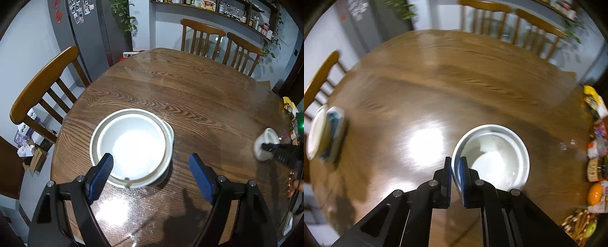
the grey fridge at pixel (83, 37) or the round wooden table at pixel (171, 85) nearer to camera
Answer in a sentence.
Of the grey fridge at pixel (83, 37) and the round wooden table at pixel (171, 85), the one in front from the camera's view is the round wooden table.
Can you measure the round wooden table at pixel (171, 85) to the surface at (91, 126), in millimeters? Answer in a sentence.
The round wooden table at pixel (171, 85) and the surface at (91, 126) are 265 millimetres apart.
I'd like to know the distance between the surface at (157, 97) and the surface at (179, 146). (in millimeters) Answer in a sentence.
Measured in 3D, the distance from the surface at (157, 97) to the surface at (179, 146) is 150 millimetres.
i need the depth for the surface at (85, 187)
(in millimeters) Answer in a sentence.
From where the picture was taken, the surface at (85, 187) is about 63 millimetres away.
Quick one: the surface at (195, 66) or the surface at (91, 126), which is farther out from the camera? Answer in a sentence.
Checking the surface at (91, 126) against the surface at (195, 66), the farther from the camera turns out to be the surface at (195, 66).
